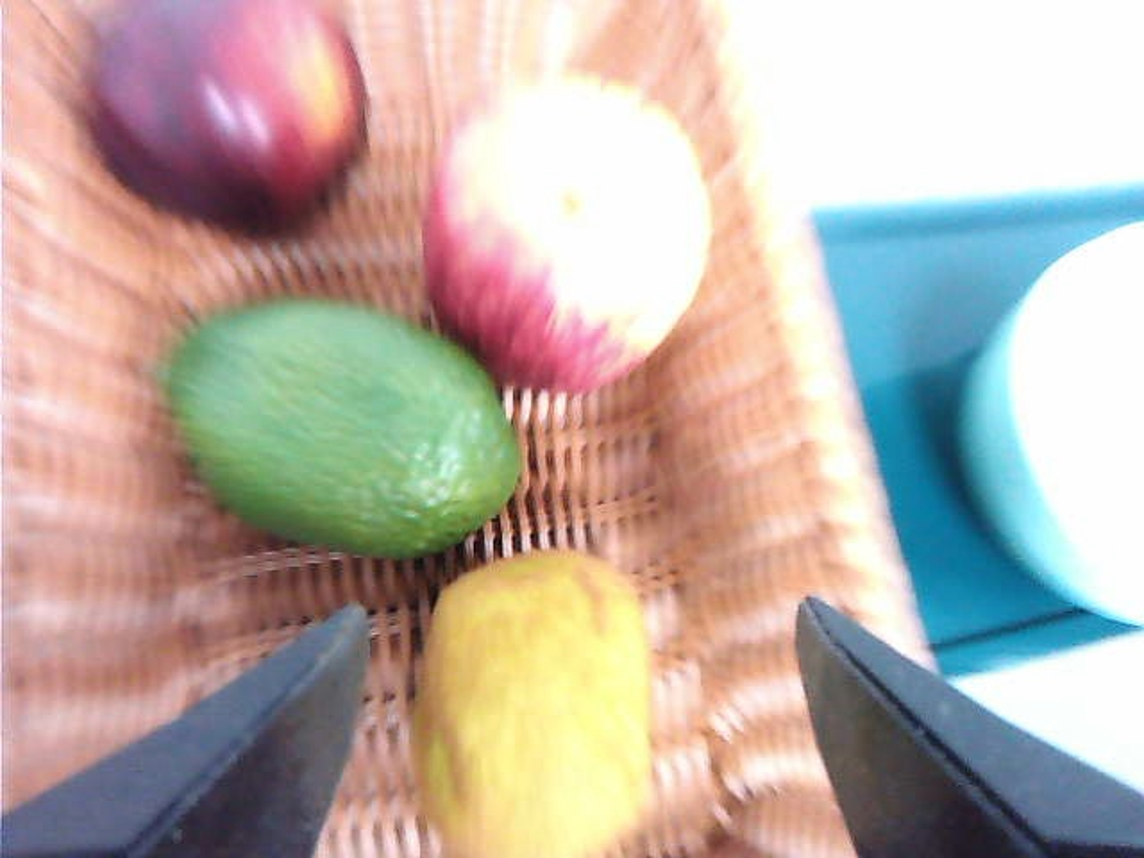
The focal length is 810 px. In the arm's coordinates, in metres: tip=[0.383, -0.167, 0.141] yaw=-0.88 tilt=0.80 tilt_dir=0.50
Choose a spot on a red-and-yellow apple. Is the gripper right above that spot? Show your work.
Red-and-yellow apple: at (563, 235)
Where the gripper would land: (542, 673)
Offset right in the image ≈ -0.001 m
Offset up in the image ≈ 0.092 m
Image right, in the arm's axes = (cos(yaw), sin(yaw)) = (cos(-0.88), sin(-0.88)) = (0.637, -0.771)
Image up, in the arm's axes = (-sin(yaw), cos(yaw)) = (0.771, 0.637)
Move = offset right * image right + offset up * image up = -0.001 * (0.637, -0.771) + 0.092 * (0.771, 0.637) = (0.070, 0.059) m
New position = tip + move = (0.383, -0.167) + (0.070, 0.059) = (0.453, -0.108) m
Length of the move = sqrt(0.070^2 + 0.059^2) = 0.092 m
Lined up (within 0.02 m)? 0.092 >= 0.02, so no
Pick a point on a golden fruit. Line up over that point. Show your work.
Golden fruit: at (531, 699)
Where the gripper would land: (542, 673)
Offset right in the image ≈ -0.002 m
Offset up in the image ≈ -0.005 m
Image right, in the arm's axes = (cos(yaw), sin(yaw)) = (cos(-0.88), sin(-0.88)) = (0.637, -0.771)
Image up, in the arm's axes = (-sin(yaw), cos(yaw)) = (0.771, 0.637)
Move = offset right * image right + offset up * image up = -0.002 * (0.637, -0.771) + (-0.005) * (0.771, 0.637) = (-0.005, -0.002) m
New position = tip + move = (0.383, -0.167) + (-0.005, -0.002) = (0.378, -0.169) m
Length of the move = sqrt((-0.005)^2 + (-0.002)^2) = 0.005 m
Lined up to begin with (within 0.02 m)? 0.005 < 0.02, so yes
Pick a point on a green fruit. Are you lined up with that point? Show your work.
Green fruit: at (342, 431)
Where the gripper would land: (542, 673)
Offset right in the image ≈ -0.046 m
Offset up in the image ≈ 0.050 m
Image right, in the arm's axes = (cos(yaw), sin(yaw)) = (cos(-0.88), sin(-0.88)) = (0.637, -0.771)
Image up, in the arm's axes = (-sin(yaw), cos(yaw)) = (0.771, 0.637)
Move = offset right * image right + offset up * image up = -0.046 * (0.637, -0.771) + 0.050 * (0.771, 0.637) = (0.009, 0.067) m
New position = tip + move = (0.383, -0.167) + (0.009, 0.067) = (0.392, -0.100) m
Length of the move = sqrt(0.009^2 + 0.067^2) = 0.068 m
Lined up (within 0.02 m)? 0.068 >= 0.02, so no
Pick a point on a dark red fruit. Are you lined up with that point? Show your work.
Dark red fruit: at (224, 108)
Where the gripper would land: (542, 673)
Offset right in the image ≈ -0.079 m
Offset up in the image ≈ 0.121 m
Image right, in the arm's axes = (cos(yaw), sin(yaw)) = (cos(-0.88), sin(-0.88)) = (0.637, -0.771)
Image up, in the arm's axes = (-sin(yaw), cos(yaw)) = (0.771, 0.637)
Move = offset right * image right + offset up * image up = -0.079 * (0.637, -0.771) + 0.121 * (0.771, 0.637) = (0.043, 0.138) m
New position = tip + move = (0.383, -0.167) + (0.043, 0.138) = (0.426, -0.029) m
Length of the move = sqrt(0.043^2 + 0.138^2) = 0.145 m
Lined up (within 0.02 m)? 0.145 >= 0.02, so no
